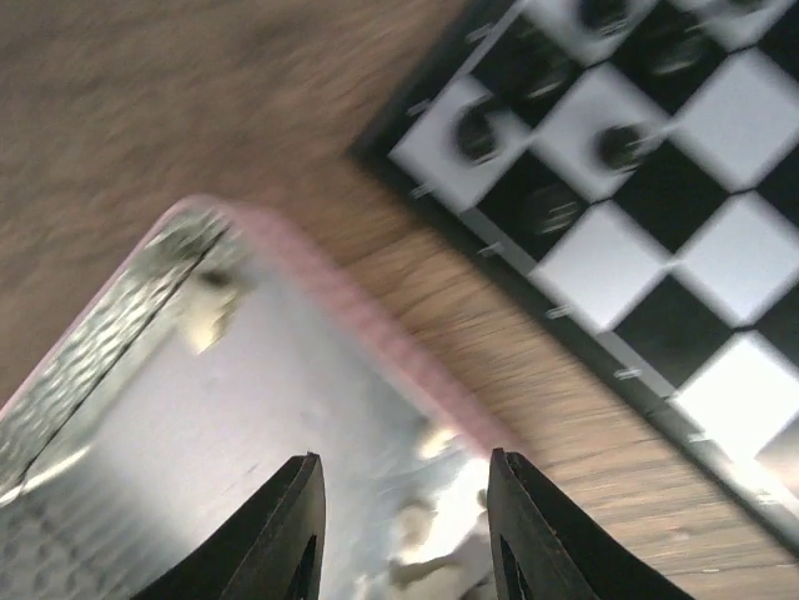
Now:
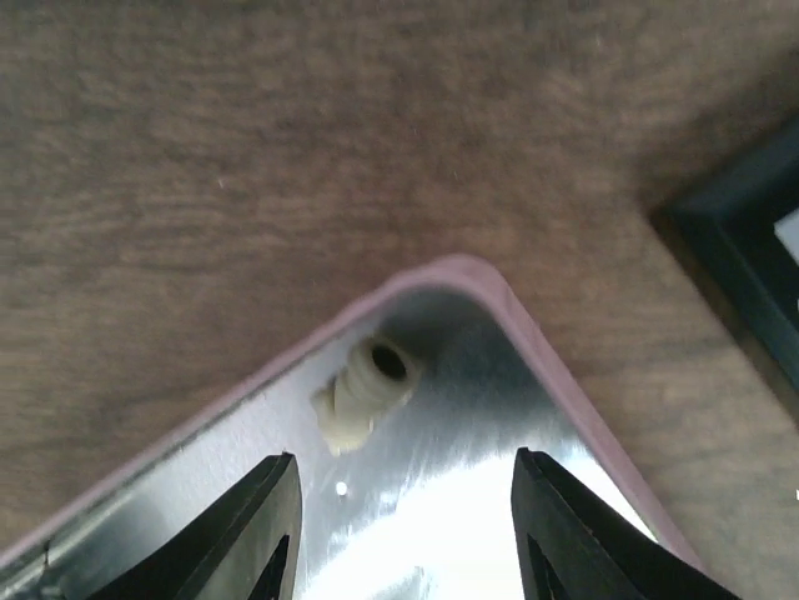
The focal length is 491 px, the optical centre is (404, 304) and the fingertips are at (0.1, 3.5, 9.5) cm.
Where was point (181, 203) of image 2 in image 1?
[74, 216]
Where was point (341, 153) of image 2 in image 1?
[168, 164]
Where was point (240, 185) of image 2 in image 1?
[109, 199]
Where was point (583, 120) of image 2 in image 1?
[302, 115]
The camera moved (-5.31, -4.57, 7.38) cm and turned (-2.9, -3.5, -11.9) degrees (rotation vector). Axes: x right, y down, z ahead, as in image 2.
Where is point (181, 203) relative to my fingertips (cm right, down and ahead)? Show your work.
Same point in image 1: (74, 216)
Lens distortion: small
Corrected for the turn = (74, 216) rotated by (2.9, 3.5, 11.9) degrees = (138, 132)
Shift in y = 132 - 203 = -71 px
Pixels from centre = 132 - 304 = -172 px
Depth = (focal length · move down - pixels from centre · move ahead) / shift = (491 · (-4.57) - (-172) · 7.38) / (-71) = (-2243.87 - (-1269.36)) / (-71) = -974.51 / (-71) = 13.7 cm
Right of the camera = (x - centre x) · depth / focal length = (181 - 404) · 13.7 / 491 = -6.2 cm
Down from the camera = (y - centre y) · depth / focal length = (203 - 304) · 13.7 / 491 = -2.8 cm
From the fingertips = (right, down, depth) - fingertips = (-6.2, -2.8, 13.7) - (0.1, 3.5, 9.5) = (-6.3, -6.3, 4.2) cm
Would closing now pinch that exact spot? no
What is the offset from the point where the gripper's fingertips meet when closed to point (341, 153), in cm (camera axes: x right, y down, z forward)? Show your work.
Same point in image 1: (168, 164)
Lens distortion: small
Corrected for the turn = (168, 164) rotated by (2.9, 3.5, 11.9) degrees = (236, 98)
Shift in x = 236 - 341 = -105 px
Pixels from centre = 236 - 404 = -168 px
Depth = (focal length · move right - pixels from centre · move ahead) / shift = (491 · (-5.31) - (-168) · 7.38) / (-105) = (-2607.21 - (-1239.84)) / (-105) = -1367.37 / (-105) = 13.0 cm
Right of the camera = (x - centre x) · depth / focal length = (341 - 404) · 13.0 / 491 = -1.7 cm
Down from the camera = (y - centre y) · depth / focal length = (153 - 304) · 13.0 / 491 = -4.0 cm
From the fingertips = (right, down, depth) - fingertips = (-1.7, -4.0, 13.0) - (0.1, 3.5, 9.5) = (-1.8, -7.5, 3.5) cm
Would closing now pinch that exact spot? no
